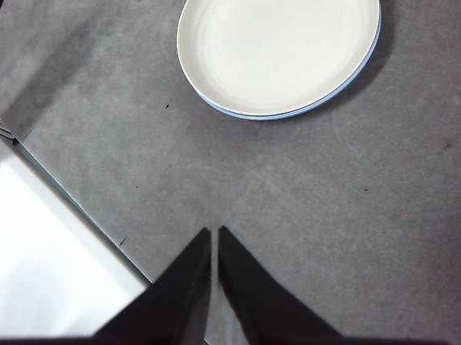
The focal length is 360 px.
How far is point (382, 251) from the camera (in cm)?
28.7
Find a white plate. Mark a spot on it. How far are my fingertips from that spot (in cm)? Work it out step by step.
Where the fingertips would meet: at (215, 239), depth ~ 12.3 cm
White plate: at (275, 36), depth ~ 38.7 cm
Forward = object depth - fingertip depth = 38.7 - 12.3 = 26.4 cm
Right of the fingertips ~ 6.7 cm
Down from the fingertips ~ -15.5 cm
Distance = sqrt(forward**2 + right**2 + down**2) = sqrt(26.4**2 + 6.7**2 + (-15.5)**2) = 31.3 cm
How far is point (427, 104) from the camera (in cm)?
31.2
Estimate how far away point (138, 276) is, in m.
0.357
